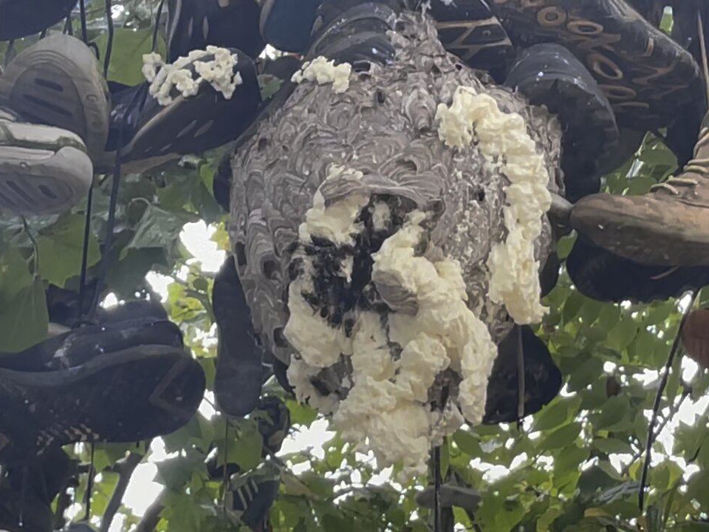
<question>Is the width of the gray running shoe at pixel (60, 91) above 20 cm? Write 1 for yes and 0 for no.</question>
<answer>0</answer>
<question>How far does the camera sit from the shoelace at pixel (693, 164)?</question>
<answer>Looks like 188 cm.</answer>
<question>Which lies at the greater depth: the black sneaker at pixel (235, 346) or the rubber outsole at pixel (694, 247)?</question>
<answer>My answer is the black sneaker.</answer>
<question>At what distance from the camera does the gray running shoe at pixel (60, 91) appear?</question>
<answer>Approximately 196 cm.</answer>
